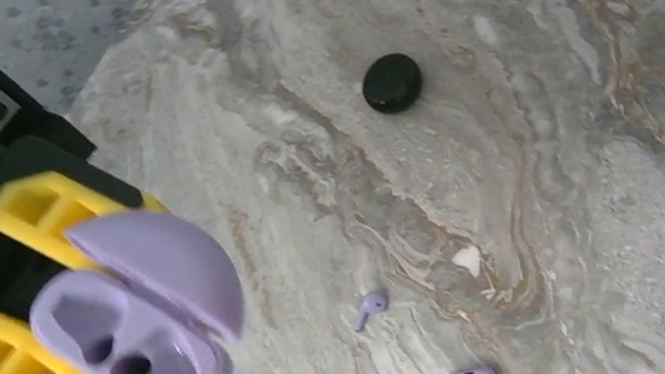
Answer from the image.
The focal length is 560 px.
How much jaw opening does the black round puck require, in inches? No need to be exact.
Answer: about 2 inches
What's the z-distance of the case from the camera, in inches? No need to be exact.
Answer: about 5 inches
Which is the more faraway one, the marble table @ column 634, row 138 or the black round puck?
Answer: the black round puck
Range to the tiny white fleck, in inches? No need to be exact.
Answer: about 15 inches
